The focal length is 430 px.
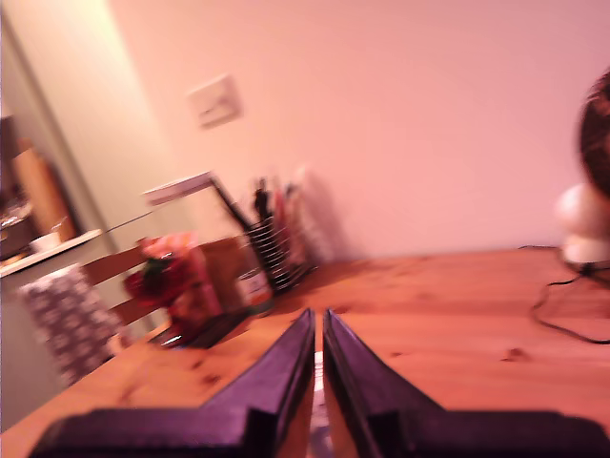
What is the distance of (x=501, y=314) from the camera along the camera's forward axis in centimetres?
59.4

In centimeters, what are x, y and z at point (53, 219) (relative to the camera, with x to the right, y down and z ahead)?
(-117.6, -4.2, 199.6)

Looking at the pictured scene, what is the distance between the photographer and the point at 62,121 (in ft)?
6.882

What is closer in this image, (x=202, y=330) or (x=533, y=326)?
(x=533, y=326)

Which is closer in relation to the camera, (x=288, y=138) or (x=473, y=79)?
(x=473, y=79)

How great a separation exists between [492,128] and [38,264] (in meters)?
1.974

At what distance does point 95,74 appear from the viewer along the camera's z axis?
1.856 m

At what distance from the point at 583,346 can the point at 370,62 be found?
22.34 inches

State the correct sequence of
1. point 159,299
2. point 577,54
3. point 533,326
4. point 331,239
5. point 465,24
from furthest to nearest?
1. point 331,239
2. point 159,299
3. point 465,24
4. point 577,54
5. point 533,326

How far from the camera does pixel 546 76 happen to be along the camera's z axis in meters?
0.646

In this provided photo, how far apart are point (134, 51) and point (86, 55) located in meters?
0.948

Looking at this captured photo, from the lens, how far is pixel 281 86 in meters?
0.915

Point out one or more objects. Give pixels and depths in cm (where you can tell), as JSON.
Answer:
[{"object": "wire pen holder", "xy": [275, 243]}, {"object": "small tin can", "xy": [254, 286], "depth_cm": 83.8}, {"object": "wall switch", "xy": [215, 101], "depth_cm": 102.3}]

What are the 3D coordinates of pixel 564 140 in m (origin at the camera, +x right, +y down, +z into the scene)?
(0.387, -0.135, 0.666)

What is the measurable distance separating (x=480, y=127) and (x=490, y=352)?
384 millimetres

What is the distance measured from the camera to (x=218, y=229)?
3.589ft

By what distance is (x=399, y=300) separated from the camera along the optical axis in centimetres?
73.0

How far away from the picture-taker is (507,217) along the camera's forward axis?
76.3 cm
